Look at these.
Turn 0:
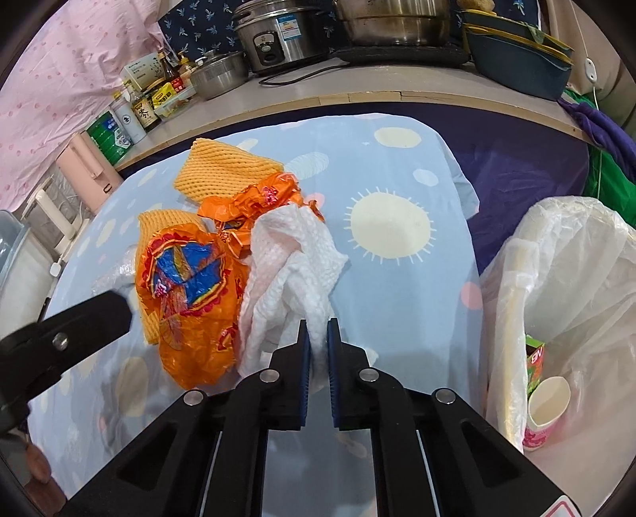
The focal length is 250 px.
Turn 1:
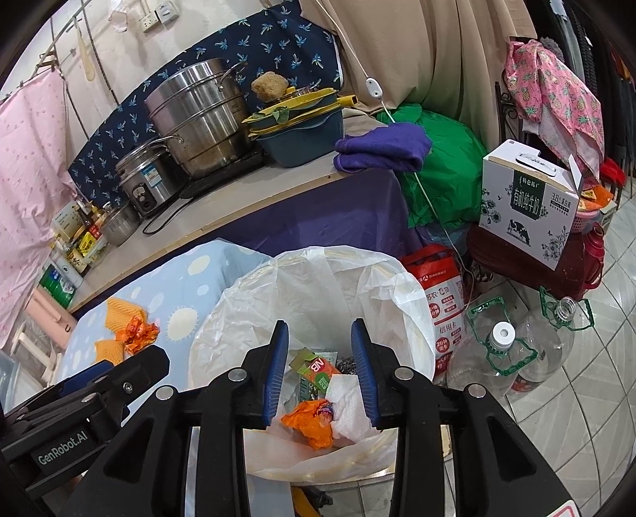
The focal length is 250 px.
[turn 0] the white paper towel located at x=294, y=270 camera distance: 122 millimetres
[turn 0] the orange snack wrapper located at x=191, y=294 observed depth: 112 millimetres
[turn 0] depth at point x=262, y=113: 331 millimetres
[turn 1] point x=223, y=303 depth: 284 millimetres
